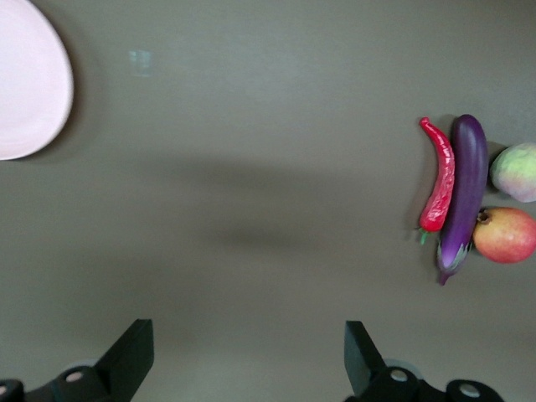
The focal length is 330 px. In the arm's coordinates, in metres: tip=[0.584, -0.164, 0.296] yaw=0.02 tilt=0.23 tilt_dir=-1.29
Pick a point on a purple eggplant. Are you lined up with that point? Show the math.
Purple eggplant: pixel (470, 146)
Where the gripper would land: (249, 185)
Error right in the image ≈ 0.294 m
Error up in the image ≈ 0.048 m
Image right, in the arm's axes = (cos(yaw), sin(yaw)) = (cos(0.02), sin(0.02)) = (1.000, 0.020)
Image up, in the arm's axes = (-sin(yaw), cos(yaw)) = (-0.020, 1.000)
Move = error right × image right + error up × image up = 0.294 × (1.000, 0.020) + 0.048 × (-0.020, 1.000) = (0.293, 0.054) m
New position = tip + move = (0.584, -0.164) + (0.293, 0.054) = (0.877, -0.110) m
Distance to move = √(0.293² + 0.054²) = 0.298 m
Lined up (within 0.02 m)? 0.298 ≥ 0.02, so no
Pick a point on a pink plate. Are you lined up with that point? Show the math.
Pink plate: pixel (36, 73)
Where the gripper would land: (249, 185)
Error right in the image ≈ -0.248 m
Error up in the image ≈ 0.149 m
Image right, in the arm's axes = (cos(yaw), sin(yaw)) = (cos(0.02), sin(0.02)) = (1.000, 0.020)
Image up, in the arm's axes = (-sin(yaw), cos(yaw)) = (-0.020, 1.000)
Move = error right × image right + error up × image up = -0.248 × (1.000, 0.020) + 0.149 × (-0.020, 1.000) = (-0.251, 0.144) m
New position = tip + move = (0.584, -0.164) + (-0.251, 0.144) = (0.333, -0.020) m
Distance to move = √((-0.251)² + 0.144²) = 0.289 m
Lined up (within 0.02 m)? 0.289 ≥ 0.02, so no
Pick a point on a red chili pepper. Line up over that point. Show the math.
Red chili pepper: pixel (434, 213)
Where the gripper would land: (249, 185)
Error right in the image ≈ 0.259 m
Error up in the image ≈ -0.045 m
Image right, in the arm's axes = (cos(yaw), sin(yaw)) = (cos(0.02), sin(0.02)) = (1.000, 0.020)
Image up, in the arm's axes = (-sin(yaw), cos(yaw)) = (-0.020, 1.000)
Move = error right × image right + error up × image up = 0.259 × (1.000, 0.020) + (-0.045) × (-0.020, 1.000) = (0.260, -0.040) m
New position = tip + move = (0.584, -0.164) + (0.260, -0.040) = (0.844, -0.204) m
Distance to move = √(0.260² + (-0.040)²) = 0.263 m
Lined up to begin with (within 0.02 m)? 0.263 ≥ 0.02, so no
